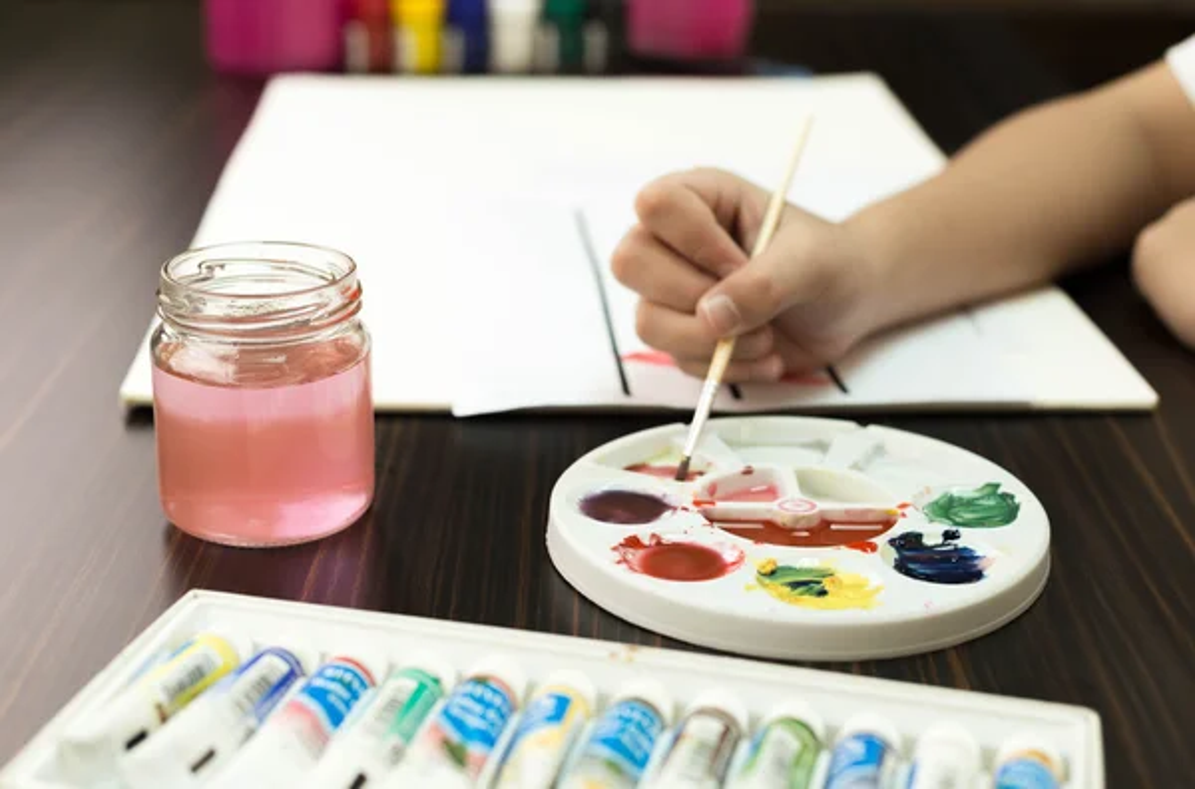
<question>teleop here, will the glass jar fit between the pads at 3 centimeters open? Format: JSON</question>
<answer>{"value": false}</answer>
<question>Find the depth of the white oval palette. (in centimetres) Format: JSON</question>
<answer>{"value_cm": 73.9}</answer>
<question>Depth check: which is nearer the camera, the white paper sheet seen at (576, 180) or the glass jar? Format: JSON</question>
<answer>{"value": "glass jar"}</answer>
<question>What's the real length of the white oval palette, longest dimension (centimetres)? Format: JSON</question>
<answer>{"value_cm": 15.4}</answer>
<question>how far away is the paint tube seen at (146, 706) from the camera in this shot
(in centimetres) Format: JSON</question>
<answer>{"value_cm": 62.9}</answer>
